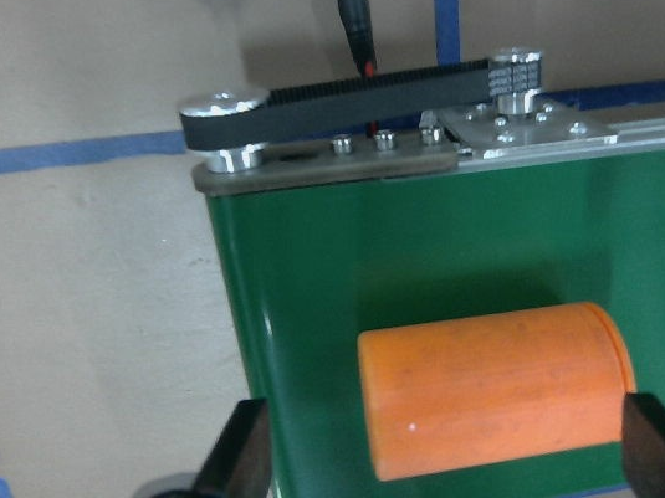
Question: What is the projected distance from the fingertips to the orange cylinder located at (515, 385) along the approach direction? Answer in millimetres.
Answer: 16 millimeters

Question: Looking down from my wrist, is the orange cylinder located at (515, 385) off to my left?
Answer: no

